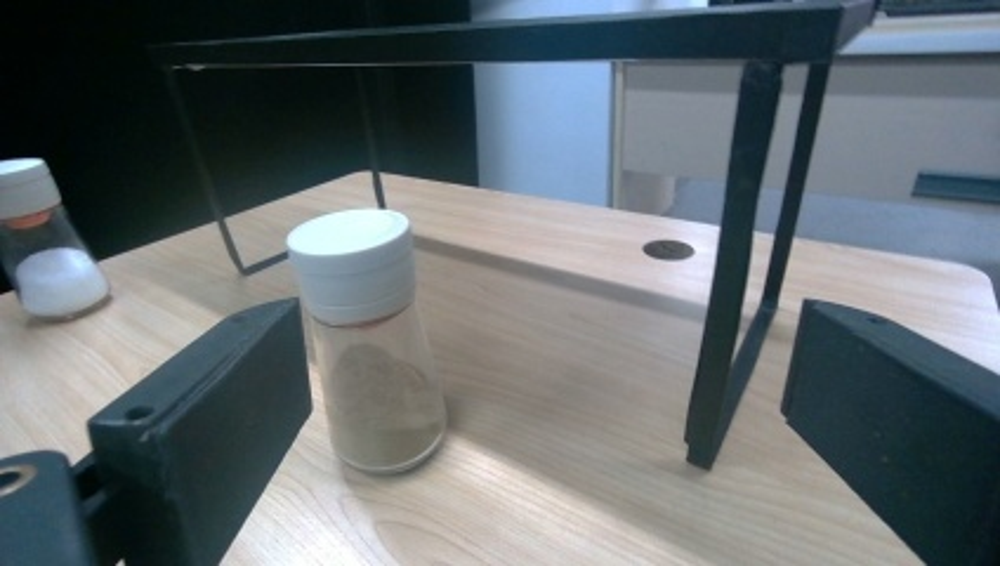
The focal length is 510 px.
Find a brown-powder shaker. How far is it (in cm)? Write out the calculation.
Position in the image: (364, 343)
Edge pixels: (342, 210), (401, 470)
Apparent size = √((401 − 342)² + (470 − 210)²) = 267 px
Physical size ≈ 16.6 cm
Distance = focal length × physical size ÷ apparent size = 510 × 16.6 ÷ 267 = 31.7 cm
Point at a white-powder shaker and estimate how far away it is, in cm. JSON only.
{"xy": [41, 253], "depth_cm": 53.2}
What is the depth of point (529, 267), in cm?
61.1
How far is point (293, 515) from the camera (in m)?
0.308
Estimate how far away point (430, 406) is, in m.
0.330
